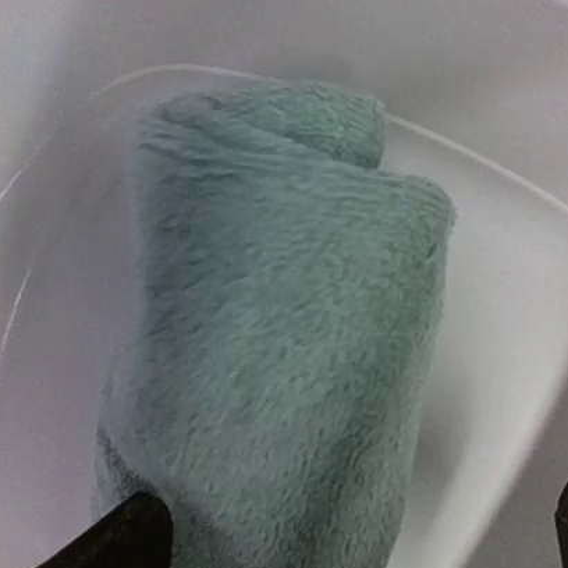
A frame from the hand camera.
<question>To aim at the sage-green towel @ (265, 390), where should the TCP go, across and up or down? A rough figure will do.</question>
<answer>left by 2 cm, then up by 2 cm</answer>
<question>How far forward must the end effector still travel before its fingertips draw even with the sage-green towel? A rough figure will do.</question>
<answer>2 cm</answer>
